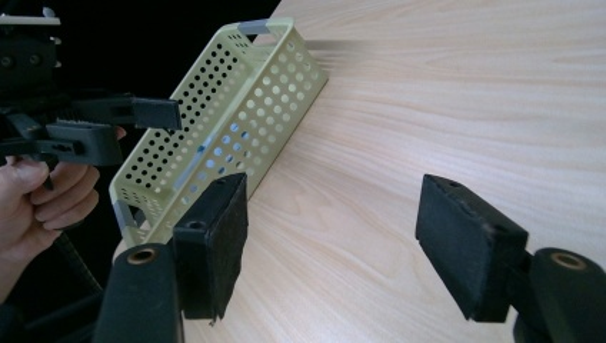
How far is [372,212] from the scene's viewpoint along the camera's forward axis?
0.837ft

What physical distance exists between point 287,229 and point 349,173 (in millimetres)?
81

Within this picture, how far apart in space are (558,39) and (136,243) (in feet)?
1.347

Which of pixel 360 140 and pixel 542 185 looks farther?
pixel 360 140

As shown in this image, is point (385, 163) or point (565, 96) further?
point (385, 163)

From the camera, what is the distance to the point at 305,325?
24.5 centimetres

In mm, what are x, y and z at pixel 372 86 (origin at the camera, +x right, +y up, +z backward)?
(73, 89, -327)

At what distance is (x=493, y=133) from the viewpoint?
222mm

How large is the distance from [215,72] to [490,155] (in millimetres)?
407

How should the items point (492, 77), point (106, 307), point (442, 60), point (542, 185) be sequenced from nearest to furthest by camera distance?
point (106, 307) → point (542, 185) → point (492, 77) → point (442, 60)

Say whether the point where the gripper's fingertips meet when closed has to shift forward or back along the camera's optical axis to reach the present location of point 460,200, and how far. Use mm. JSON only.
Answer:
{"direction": "back", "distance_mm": 32}

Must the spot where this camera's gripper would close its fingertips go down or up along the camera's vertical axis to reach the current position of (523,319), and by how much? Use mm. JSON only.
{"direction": "down", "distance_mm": 24}

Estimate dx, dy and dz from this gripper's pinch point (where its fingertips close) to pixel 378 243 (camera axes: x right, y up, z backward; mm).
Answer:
(49, -49, -127)

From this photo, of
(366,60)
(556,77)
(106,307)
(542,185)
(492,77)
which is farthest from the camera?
(366,60)

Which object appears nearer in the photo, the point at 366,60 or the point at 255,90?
the point at 255,90

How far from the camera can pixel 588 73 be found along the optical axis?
0.202 meters

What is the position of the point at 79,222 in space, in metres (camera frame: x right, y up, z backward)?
(-0.196, -0.045, -0.270)

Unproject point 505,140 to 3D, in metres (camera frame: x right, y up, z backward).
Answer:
(0.141, 0.021, -0.215)

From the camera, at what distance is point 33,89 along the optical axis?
0.771ft

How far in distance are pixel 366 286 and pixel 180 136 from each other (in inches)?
15.08

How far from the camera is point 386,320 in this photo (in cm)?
20.9

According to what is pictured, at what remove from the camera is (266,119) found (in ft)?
1.125

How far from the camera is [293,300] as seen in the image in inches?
10.34

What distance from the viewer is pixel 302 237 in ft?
0.949

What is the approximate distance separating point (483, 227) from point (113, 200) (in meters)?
0.446

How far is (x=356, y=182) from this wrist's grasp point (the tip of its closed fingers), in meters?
0.172

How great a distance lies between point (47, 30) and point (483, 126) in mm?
343
